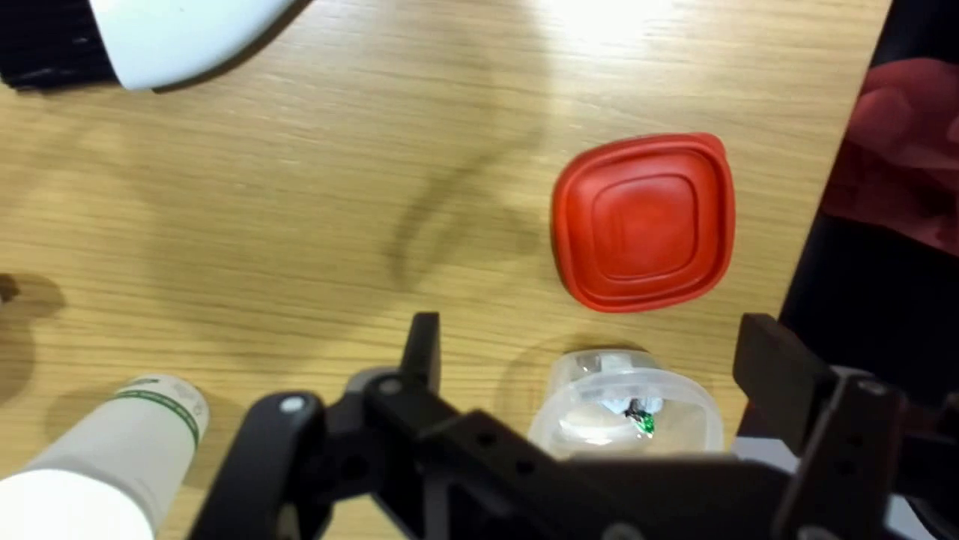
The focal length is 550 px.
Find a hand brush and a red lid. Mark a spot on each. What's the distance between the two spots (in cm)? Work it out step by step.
Hand brush: at (141, 43), depth ≈ 27.9 cm
Red lid: at (644, 211), depth ≈ 34.8 cm
Gap across the image ≈ 28.6 cm
Depth gap = 34.8 - 27.9 = 6.9 cm
Straight-line distance = √(gap across the image² + depth gap²) = √(28.6² + 6.9²) = 29.4 cm
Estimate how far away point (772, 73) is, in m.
0.32
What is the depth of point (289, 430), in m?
0.10
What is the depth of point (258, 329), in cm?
37.5
